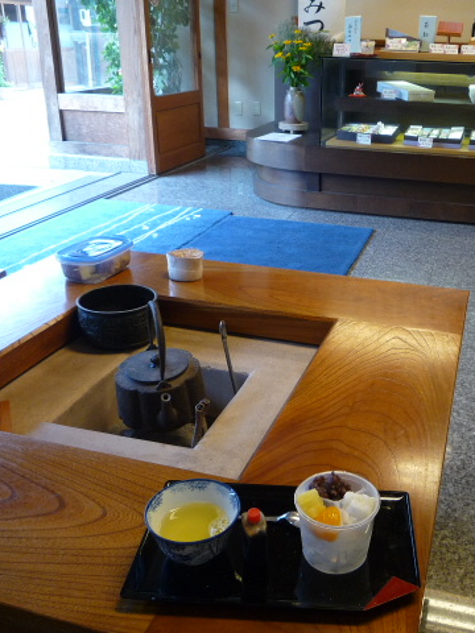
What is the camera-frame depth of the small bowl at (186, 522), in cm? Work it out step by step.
Opposite edges: (143, 515), (240, 515)
Actual span parallel to the image plane ≈ 9.7 cm
Span in the image = 240 - 143 = 97 px
Focal length ≈ 610 px
Depth = focal length × actual span / span in the image = 610 × 9.7 / 97 = 61.0 cm
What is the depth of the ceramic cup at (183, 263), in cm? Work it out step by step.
Opposite edges: (167, 265), (203, 265)
Actual span parallel to the image plane ≈ 8.1 cm
Span in the image = 203 - 167 = 36 px
Depth = focal length × actual span / span in the image = 610 × 8.1 / 36 = 137.2 cm
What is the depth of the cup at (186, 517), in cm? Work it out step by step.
Opposite edges: (143, 515), (240, 515)
Actual span parallel to the image plane ≈ 9.7 cm
Span in the image = 240 - 143 = 97 px
Depth = focal length × actual span / span in the image = 610 × 9.7 / 97 = 61.0 cm
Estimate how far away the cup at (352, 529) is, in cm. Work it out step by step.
Opposite edges: (334, 470), (334, 574)
Actual span parallel to the image plane ≈ 10.5 cm
Span in the image = 574 - 470 = 104 px
Depth = focal length × actual span / span in the image = 610 × 10.5 / 104 = 61.6 cm
